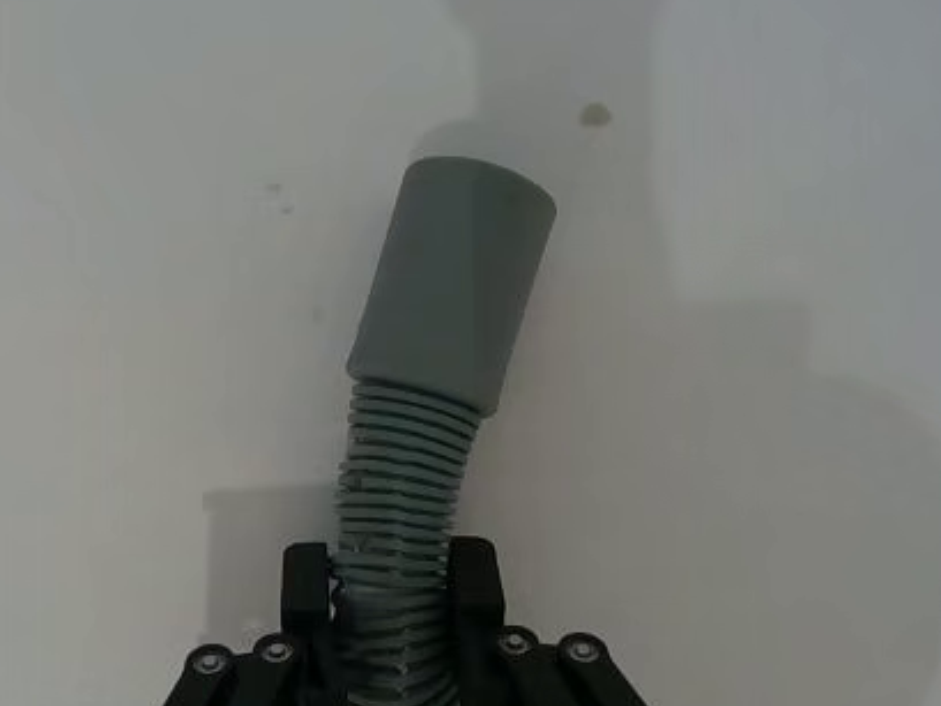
(1) Quick check: the plain grey cuff at pixel [454, 272] wider than 5 centimetres? (yes/no)
Solution: No
(2) how long the plain grey cuff at pixel [454, 272] is? A rough figure will do.
Solution: Approximately 4 centimetres
